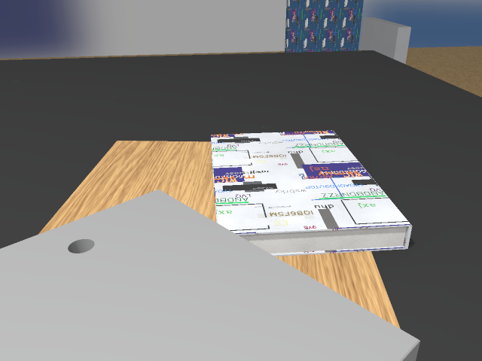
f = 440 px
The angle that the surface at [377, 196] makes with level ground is 0°.
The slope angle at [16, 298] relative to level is 0°.
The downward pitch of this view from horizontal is 26°.
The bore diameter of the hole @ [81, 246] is 0.012 m.
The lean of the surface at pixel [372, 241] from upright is 0°.
